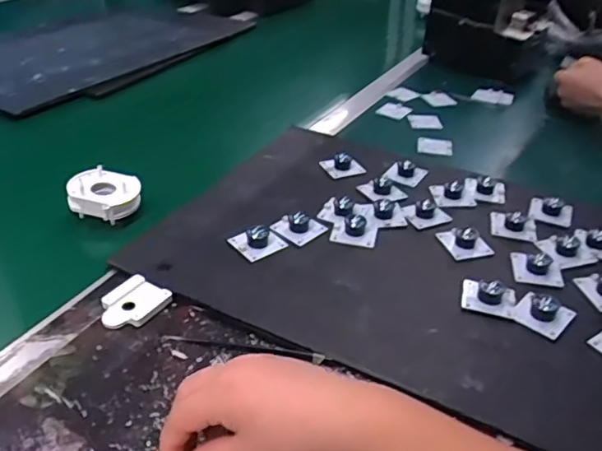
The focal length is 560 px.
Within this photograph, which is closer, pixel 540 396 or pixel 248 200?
pixel 540 396

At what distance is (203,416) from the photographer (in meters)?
0.317

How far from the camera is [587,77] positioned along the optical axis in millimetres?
833

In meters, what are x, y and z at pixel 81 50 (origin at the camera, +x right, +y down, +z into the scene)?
(-0.396, -0.315, 1.011)

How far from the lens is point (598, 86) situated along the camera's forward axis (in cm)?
81.1

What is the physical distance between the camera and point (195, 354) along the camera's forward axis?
442 mm

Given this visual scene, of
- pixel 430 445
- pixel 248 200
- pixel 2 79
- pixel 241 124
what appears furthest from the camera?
pixel 241 124

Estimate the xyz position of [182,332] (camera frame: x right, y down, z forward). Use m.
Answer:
(-0.098, 0.088, 0.462)

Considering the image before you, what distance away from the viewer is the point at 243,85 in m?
1.021

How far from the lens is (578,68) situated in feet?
2.818

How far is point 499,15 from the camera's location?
3.214 ft

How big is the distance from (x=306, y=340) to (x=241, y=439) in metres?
0.141

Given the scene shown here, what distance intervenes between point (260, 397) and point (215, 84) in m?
0.808

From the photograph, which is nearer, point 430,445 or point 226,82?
point 430,445

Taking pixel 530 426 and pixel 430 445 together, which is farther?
pixel 530 426

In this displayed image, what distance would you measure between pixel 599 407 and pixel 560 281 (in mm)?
140

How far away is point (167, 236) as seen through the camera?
21.80 inches

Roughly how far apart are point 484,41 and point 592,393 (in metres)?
0.750

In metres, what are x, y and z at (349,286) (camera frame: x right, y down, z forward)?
(0.043, 0.055, 0.507)

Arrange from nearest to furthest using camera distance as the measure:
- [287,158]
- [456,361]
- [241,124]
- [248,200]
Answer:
1. [456,361]
2. [248,200]
3. [287,158]
4. [241,124]

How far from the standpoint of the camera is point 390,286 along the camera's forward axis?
514mm

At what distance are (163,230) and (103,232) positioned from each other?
2.83 inches

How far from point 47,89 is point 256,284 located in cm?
56.5
